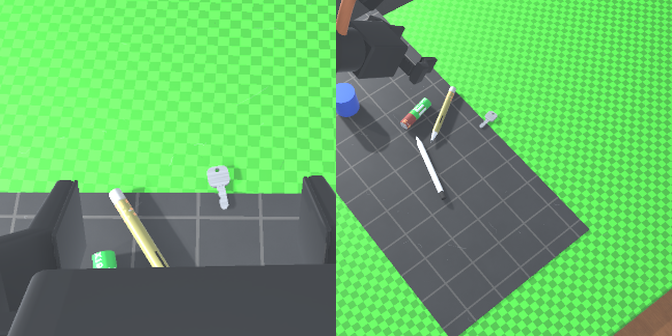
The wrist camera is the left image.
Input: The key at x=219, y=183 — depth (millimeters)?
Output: 432 mm
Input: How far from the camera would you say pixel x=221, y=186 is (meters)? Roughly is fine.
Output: 0.43 m
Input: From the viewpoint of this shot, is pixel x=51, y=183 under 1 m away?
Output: yes
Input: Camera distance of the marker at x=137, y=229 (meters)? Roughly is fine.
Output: 0.41 m
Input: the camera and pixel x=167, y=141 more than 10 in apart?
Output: yes
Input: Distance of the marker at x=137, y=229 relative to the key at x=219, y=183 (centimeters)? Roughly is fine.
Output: 8 cm
